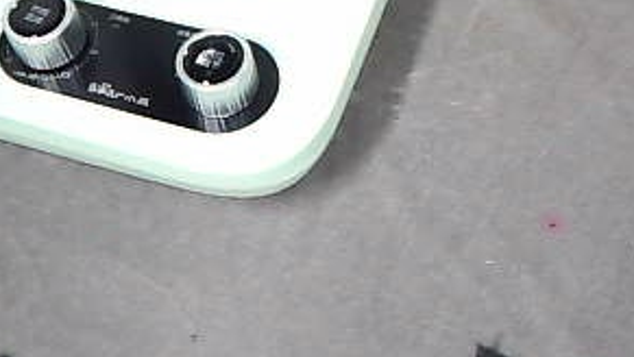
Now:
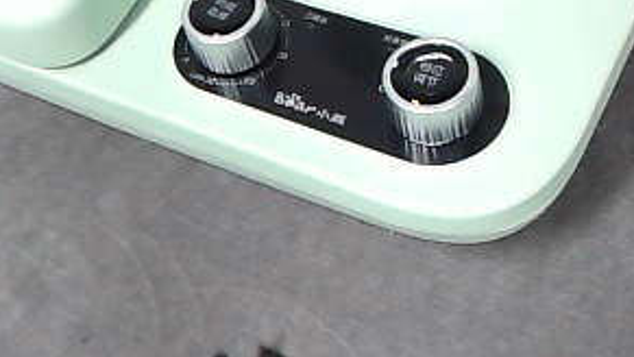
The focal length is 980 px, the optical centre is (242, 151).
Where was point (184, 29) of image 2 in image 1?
[5, 33]
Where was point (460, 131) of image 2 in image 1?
[242, 104]
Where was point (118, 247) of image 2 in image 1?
out of view
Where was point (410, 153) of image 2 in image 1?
[203, 125]
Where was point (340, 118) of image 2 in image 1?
[145, 101]
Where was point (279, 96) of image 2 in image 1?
[92, 86]
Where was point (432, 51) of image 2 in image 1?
[214, 40]
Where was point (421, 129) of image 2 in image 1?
[211, 105]
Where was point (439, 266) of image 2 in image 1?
[236, 219]
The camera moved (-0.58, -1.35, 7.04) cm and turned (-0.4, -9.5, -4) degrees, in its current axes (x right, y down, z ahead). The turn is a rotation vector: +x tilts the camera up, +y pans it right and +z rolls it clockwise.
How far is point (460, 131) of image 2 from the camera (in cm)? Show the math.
In image 1: (242, 104)
Lens distortion: small
With the camera's turn undone = (242, 104) rotated by (0.4, 9.5, 4) degrees = (409, 102)
Parallax in x = 409 - 460 = -51 px
Pixels from centre = 409 - 242 = 167 px
Depth = (focal length × move right - pixels from centre × move ahead) / parallax = (980 × (-0.58) - 167 × 7.04) / (-51) = (-568.4 - 1175.68) / (-51) = -1744.08 / (-51) = 34.2 cm
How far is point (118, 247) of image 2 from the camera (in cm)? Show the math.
In image 1: out of view, so can't triangulate
Estimated depth ≈ 41.8 cm
